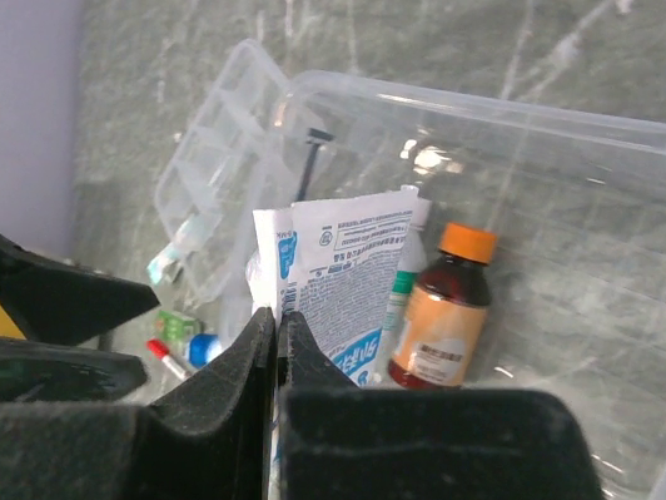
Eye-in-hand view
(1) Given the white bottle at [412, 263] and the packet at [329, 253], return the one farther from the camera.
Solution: The white bottle, it's more distant.
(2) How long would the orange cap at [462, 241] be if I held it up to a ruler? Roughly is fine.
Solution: around 3 centimetres
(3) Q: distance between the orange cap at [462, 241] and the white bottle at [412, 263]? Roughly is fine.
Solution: Looks like 4 centimetres.
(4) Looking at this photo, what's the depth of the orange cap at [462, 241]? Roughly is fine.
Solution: The depth is 27 centimetres.
